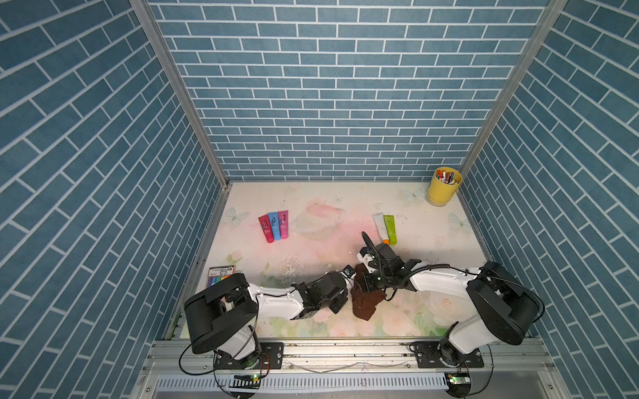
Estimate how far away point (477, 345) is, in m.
0.580
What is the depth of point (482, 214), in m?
1.089
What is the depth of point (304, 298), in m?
0.630
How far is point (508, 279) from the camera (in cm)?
48.4
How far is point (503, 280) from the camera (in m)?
0.467
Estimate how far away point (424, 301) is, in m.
0.867
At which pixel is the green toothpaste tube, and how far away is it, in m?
(390, 220), 1.078 m
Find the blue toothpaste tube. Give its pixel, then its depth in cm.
(273, 216), 108.0 cm
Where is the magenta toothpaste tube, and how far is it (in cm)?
(283, 215), 108.1 cm
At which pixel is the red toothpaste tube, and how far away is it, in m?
(264, 221), 1.061 m
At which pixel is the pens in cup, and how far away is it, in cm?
(447, 177), 109.4 cm
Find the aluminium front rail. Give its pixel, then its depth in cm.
(332, 358), 76.9 cm
